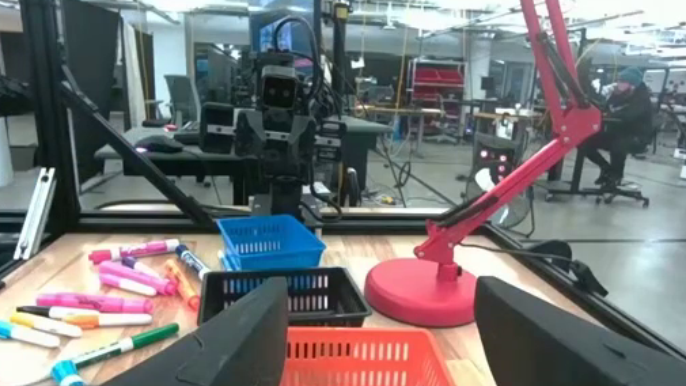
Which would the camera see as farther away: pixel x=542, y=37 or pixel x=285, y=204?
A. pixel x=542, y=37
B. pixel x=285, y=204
B. pixel x=285, y=204
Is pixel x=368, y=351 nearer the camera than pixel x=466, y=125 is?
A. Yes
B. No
A. Yes
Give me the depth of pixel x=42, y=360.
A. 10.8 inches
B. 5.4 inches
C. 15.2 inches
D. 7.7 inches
C. 15.2 inches
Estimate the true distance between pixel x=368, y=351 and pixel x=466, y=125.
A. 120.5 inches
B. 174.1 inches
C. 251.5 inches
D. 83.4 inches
B. 174.1 inches
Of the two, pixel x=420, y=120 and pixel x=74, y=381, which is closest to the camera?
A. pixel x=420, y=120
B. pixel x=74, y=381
B. pixel x=74, y=381
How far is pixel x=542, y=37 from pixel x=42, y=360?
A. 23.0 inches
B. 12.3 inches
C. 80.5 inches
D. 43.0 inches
A. 23.0 inches
